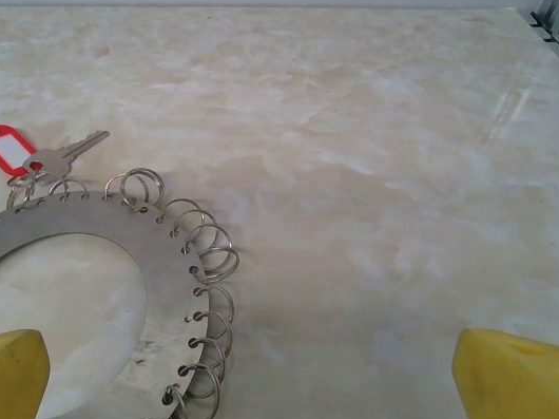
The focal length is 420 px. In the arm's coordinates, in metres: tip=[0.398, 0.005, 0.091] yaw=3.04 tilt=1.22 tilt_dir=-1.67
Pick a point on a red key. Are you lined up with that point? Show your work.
Red key: pixel (5, 150)
Going straight down, the gripper lands: below the image
Error right in the image ≈ -0.148 m
Error up in the image ≈ 0.153 m
Image right, in the arm's axes = (cos(yaw), sin(yaw)) = (cos(3.04), sin(3.04)) = (-0.995, 0.101)
Image up, in the arm's axes = (-sin(yaw), cos(yaw)) = (-0.101, -0.995)
Move = error right × image right + error up × image up = -0.148 × (-0.995, 0.101) + 0.153 × (-0.101, -0.995) = (0.132, -0.167) m
Target = tip + move = (0.398, 0.005) + (0.132, -0.167) = (0.530, -0.162) m
Distance to move = √(0.132² + (-0.167)²) = 0.213 m
Lined up (within 0.02 m)? 0.213 ≥ 0.02, so no
